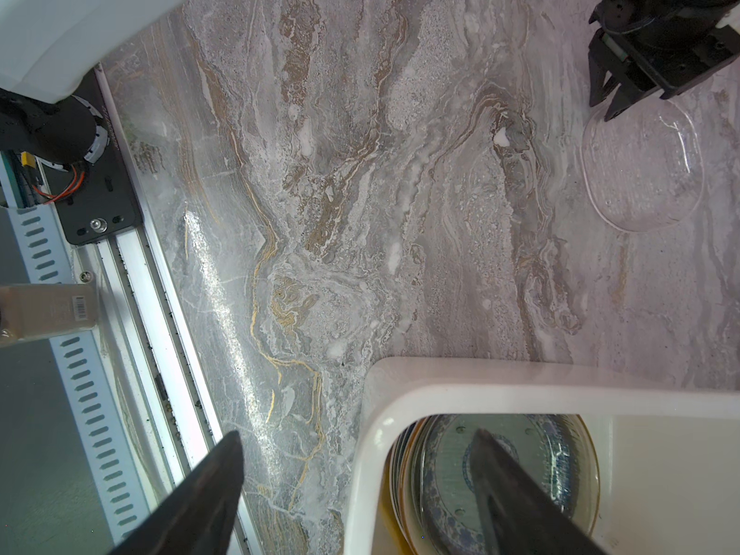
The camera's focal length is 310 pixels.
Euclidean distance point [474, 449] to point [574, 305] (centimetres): 34.0
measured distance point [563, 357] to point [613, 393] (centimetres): 21.3
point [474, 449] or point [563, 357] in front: point [474, 449]
